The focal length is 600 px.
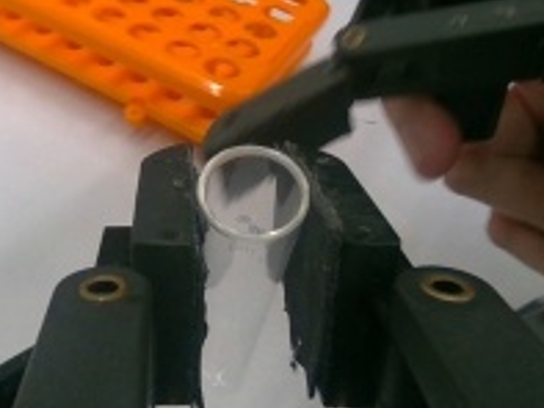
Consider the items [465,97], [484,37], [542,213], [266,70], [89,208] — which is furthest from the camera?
[266,70]

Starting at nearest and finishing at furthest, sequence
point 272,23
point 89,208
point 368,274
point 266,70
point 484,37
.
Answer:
point 368,274
point 484,37
point 89,208
point 266,70
point 272,23

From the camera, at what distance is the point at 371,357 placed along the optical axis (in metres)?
0.09

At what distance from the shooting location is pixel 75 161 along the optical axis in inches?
11.50

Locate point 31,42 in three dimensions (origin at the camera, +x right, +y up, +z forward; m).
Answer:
(-0.133, 0.090, 0.315)

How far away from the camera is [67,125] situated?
0.31m

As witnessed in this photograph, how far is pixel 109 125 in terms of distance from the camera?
0.31 m

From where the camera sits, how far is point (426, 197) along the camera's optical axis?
0.34m

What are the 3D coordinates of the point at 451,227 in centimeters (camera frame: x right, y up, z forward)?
(9.0, -1.2, 32.4)

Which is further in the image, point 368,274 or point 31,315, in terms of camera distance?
point 31,315

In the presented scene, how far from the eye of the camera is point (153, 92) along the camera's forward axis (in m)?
0.31

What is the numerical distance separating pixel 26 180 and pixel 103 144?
4.6cm

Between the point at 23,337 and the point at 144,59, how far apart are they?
0.14m

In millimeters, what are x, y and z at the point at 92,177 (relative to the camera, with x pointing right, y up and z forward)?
(-89, 13, 288)

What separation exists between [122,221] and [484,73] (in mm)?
178

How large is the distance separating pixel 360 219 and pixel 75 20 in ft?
0.83

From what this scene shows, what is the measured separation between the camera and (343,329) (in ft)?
0.27

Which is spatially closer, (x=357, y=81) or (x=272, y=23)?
(x=357, y=81)

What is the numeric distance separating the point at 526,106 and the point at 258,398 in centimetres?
14.0

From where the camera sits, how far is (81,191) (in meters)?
0.28

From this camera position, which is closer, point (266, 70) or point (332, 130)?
point (332, 130)

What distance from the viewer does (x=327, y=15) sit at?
1.156 ft

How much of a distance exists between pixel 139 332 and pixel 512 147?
0.15 metres
